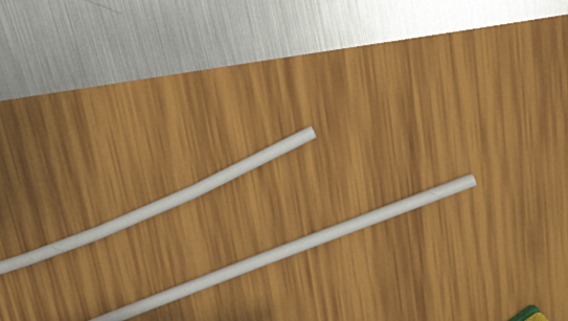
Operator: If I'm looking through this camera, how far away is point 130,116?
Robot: Around 22.9 centimetres
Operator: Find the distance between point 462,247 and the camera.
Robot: Around 23.8 centimetres
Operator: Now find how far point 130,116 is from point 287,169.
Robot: Around 7.2 centimetres
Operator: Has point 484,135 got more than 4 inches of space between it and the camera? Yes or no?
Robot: Yes
